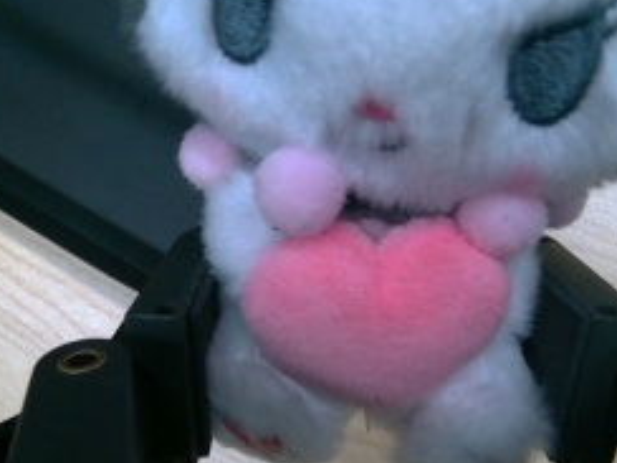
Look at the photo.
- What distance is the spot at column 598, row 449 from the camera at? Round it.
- 3 inches
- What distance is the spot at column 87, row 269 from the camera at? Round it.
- 8 inches
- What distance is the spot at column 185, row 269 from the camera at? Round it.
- 3 inches
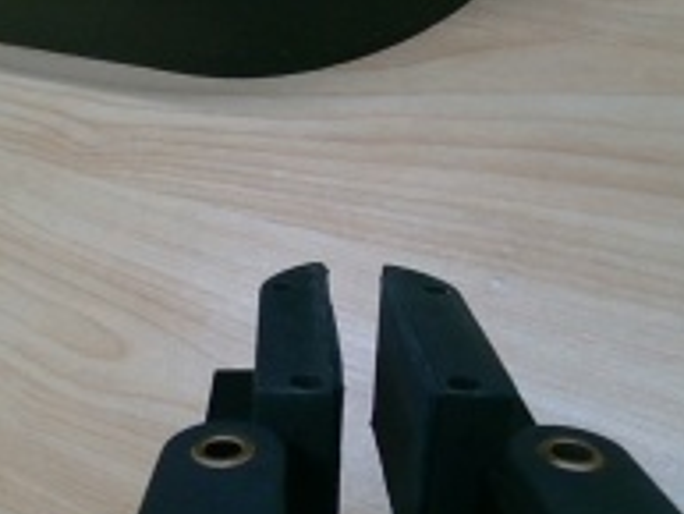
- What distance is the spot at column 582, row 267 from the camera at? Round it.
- 7 inches
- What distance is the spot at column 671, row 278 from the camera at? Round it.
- 7 inches
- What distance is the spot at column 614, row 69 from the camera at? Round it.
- 8 inches
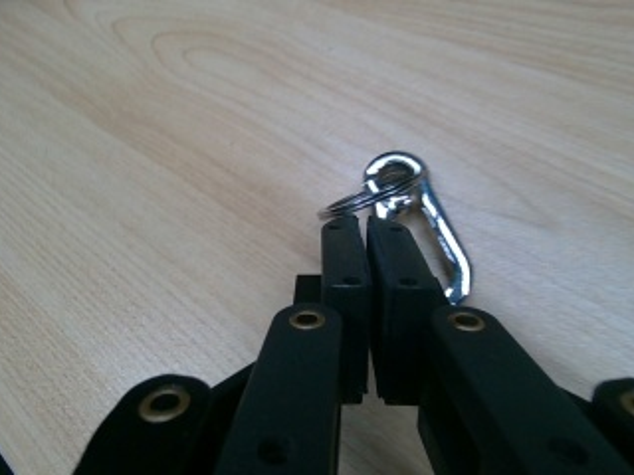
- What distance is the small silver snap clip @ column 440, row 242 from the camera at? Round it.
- 5 inches
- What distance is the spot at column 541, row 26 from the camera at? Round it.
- 6 inches
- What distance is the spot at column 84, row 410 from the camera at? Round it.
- 5 inches
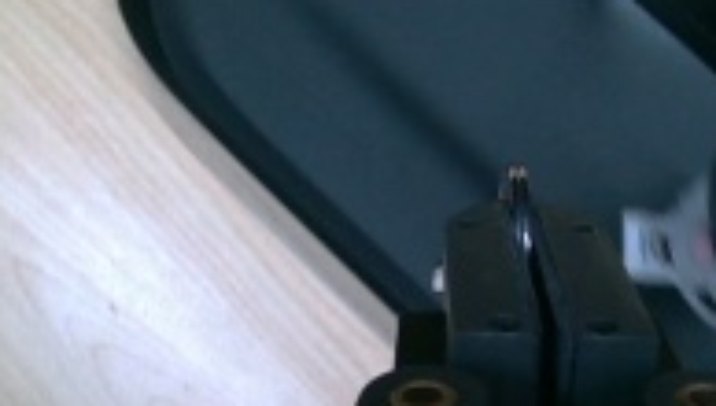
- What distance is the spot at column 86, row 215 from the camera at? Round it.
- 13 inches
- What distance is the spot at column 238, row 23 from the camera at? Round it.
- 12 inches
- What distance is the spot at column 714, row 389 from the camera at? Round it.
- 3 inches
